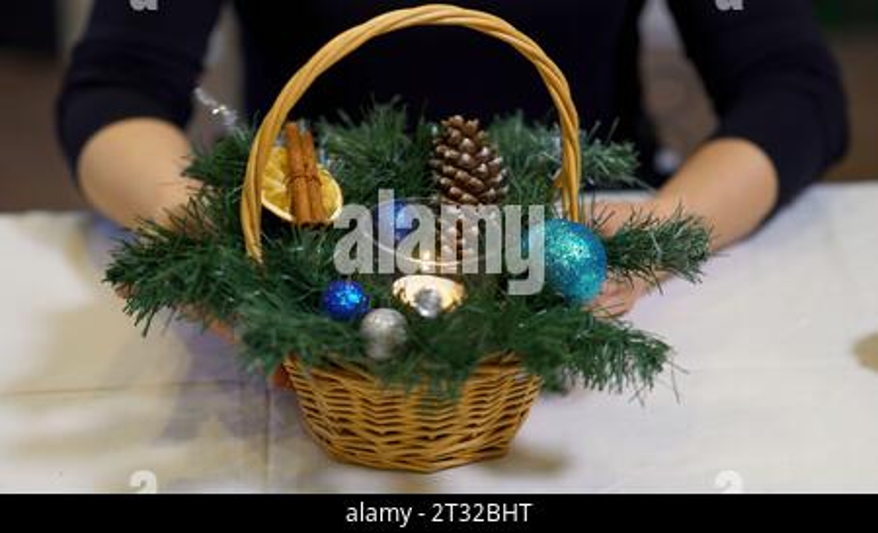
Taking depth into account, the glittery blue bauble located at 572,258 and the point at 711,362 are 0.23 m apart.
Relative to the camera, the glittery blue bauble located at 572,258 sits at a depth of 1.21 m.
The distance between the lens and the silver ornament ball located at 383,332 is 1.16 m.
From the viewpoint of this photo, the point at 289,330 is 1.15 m away.
